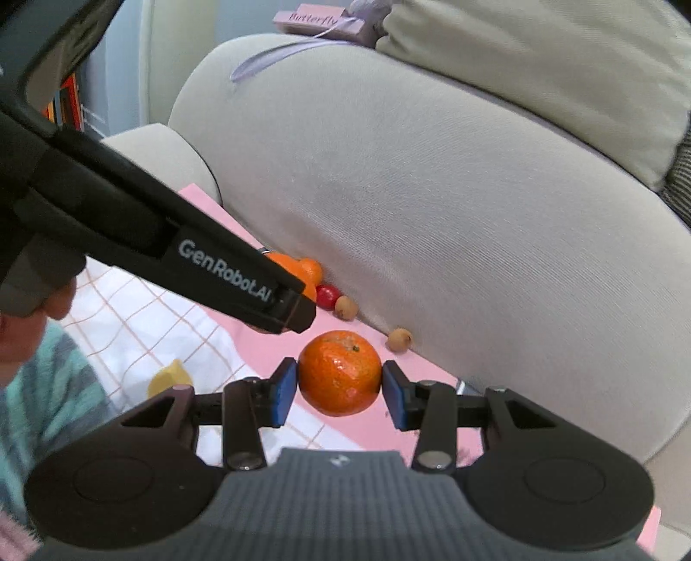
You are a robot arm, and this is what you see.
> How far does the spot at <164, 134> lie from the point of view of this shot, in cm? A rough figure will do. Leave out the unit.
48
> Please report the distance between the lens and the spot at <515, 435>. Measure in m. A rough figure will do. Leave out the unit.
0.06
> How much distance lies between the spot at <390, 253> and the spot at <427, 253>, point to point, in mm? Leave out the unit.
38
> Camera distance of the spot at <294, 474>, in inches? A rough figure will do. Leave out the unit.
2
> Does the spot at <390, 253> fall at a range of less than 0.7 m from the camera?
yes
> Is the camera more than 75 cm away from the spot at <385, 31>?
no
